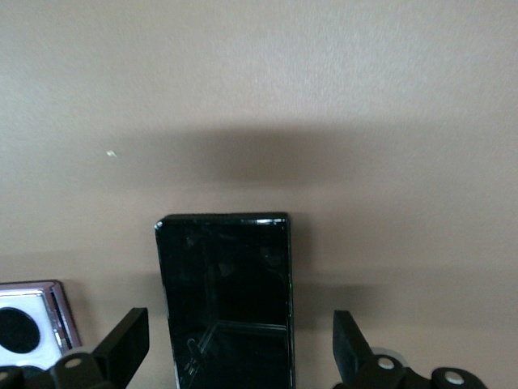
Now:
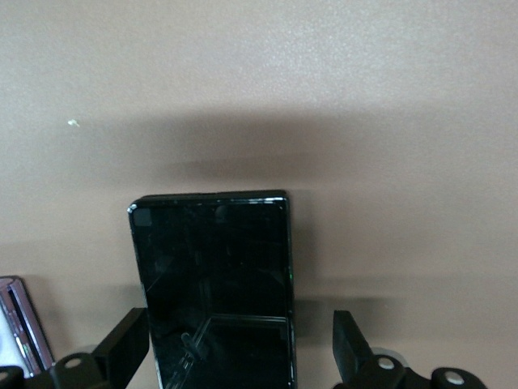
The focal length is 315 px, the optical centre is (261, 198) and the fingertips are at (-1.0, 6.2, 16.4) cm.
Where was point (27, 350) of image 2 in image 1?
[64, 344]
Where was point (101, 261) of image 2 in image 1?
[129, 265]
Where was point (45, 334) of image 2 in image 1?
[78, 330]
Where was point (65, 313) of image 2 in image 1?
[95, 311]
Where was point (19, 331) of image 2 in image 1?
[58, 327]
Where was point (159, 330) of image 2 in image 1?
[176, 329]
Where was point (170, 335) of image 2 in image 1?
[185, 334]
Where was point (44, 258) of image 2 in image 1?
[80, 264]
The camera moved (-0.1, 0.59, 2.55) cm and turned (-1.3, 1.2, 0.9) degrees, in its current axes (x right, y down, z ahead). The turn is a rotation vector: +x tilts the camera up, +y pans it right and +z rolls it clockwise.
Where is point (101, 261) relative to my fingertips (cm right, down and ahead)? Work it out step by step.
Match in image 1: (129, 265)
Lens distortion: small
Corrected for the turn = (129, 265) rotated by (1.3, -1.2, -0.9) degrees = (123, 260)
Shift in x = 123 - 101 = 22 px
Pixels from centre = 123 - 261 = -138 px
Depth = (focal length * move right - pixels from centre * move ahead) / shift = (315 * (-0.1) - (-138) * 2.55) / 22 = (-31.5 - (-351.9)) / 22 = 320.4 / 22 = 14.6 cm
Right of the camera = (x - centre x) * depth / focal length = (101 - 261) * 14.6 / 315 = -7.4 cm
Down from the camera = (y - centre y) * depth / focal length = (261 - 198) * 14.6 / 315 = 2.9 cm
From the fingertips = (right, down, depth) - fingertips = (-7.4, 2.9, 14.6) - (-1.0, 6.2, 16.4) = (-6.4, -3.3, -1.8) cm
Would the fingertips close on that exact spot? no
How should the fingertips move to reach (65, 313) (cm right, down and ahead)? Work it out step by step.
Match in image 1: (95, 311)
Lens distortion: small
Corrected for the turn = (95, 311) rotated by (1.3, -1.2, -0.9) degrees = (90, 307)
Shift in x = 90 - 65 = 25 px
Pixels from centre = 90 - 261 = -171 px
Depth = (focal length * move right - pixels from centre * move ahead) / shift = (315 * (-0.1) - (-171) * 2.55) / 25 = (-31.5 - (-436.05)) / 25 = 404.55 / 25 = 16.2 cm
Right of the camera = (x - centre x) * depth / focal length = (65 - 261) * 16.2 / 315 = -10.1 cm
Down from the camera = (y - centre y) * depth / focal length = (313 - 198) * 16.2 / 315 = 5.9 cm
From the fingertips = (right, down, depth) - fingertips = (-10.1, 5.9, 16.2) - (-1.0, 6.2, 16.4) = (-9.1, -0.3, -0.2) cm
Would the fingertips close on that exact spot? no
